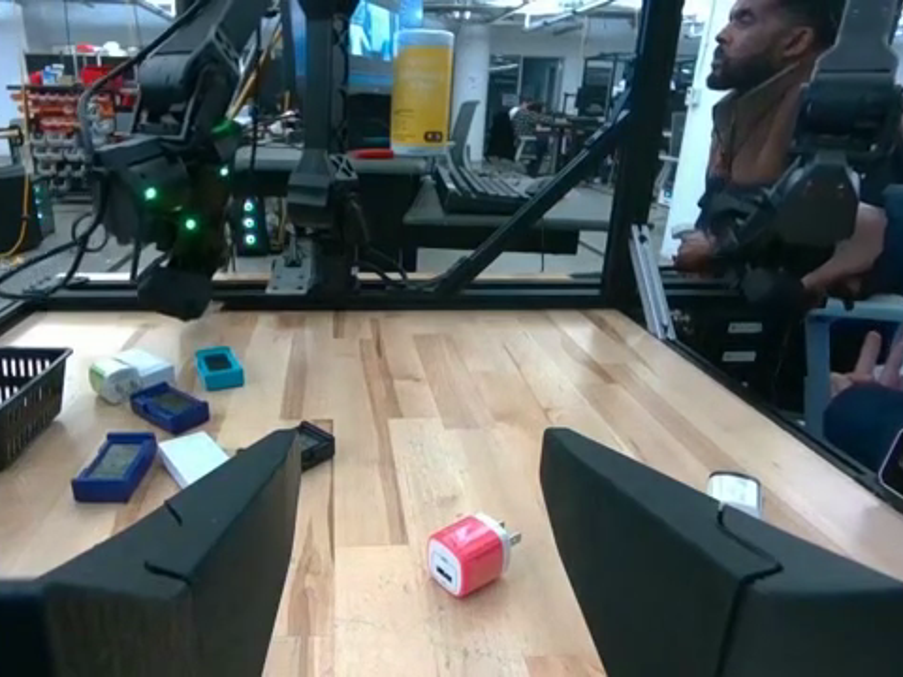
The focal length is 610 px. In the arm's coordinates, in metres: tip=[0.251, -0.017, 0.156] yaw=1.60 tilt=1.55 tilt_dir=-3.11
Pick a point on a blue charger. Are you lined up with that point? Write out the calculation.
Blue charger: at (164, 405)
Where the gripper would land, going straight down: below the picture
Error right in the picture: about -0.172 m
Error up in the picture: about 0.338 m
Picture right, in the arm's axes = (cos(yaw), sin(yaw)) = (cos(1.60), sin(1.60)) = (-0.029, 1.000)
Picture up, in the arm's axes = (-sin(yaw), cos(yaw)) = (-1.000, -0.029)
Move = error right * picture right + error up * picture up = -0.172 * (-0.029, 1.000) + 0.338 * (-1.000, -0.029) = (-0.333, -0.182) m
New position = tip + move = (0.251, -0.017) + (-0.333, -0.182) = (-0.082, -0.199) m
Distance to move = sqrt((-0.333)^2 + (-0.182)^2) = 0.379 m
Lined up (within 0.02 m)? 0.379 >= 0.02, so no
